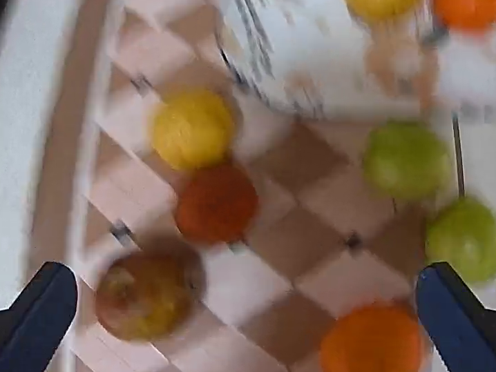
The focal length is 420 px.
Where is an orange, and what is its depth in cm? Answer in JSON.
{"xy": [373, 348], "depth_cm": 21.7}
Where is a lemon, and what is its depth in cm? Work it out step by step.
Pixel: (193, 123)
Opposite edges: (151, 138), (234, 121)
Apparent size = sqrt((234 - 151)**2 + (138 - 121)**2) = 85 px
Real size ~ 5.6 cm
Distance from the camera = focal length * real size / apparent size = 420 * 5.6 / 85 = 27.7 cm
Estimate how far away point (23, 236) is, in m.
0.308
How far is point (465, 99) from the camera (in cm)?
29.7
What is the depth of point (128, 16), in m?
0.366
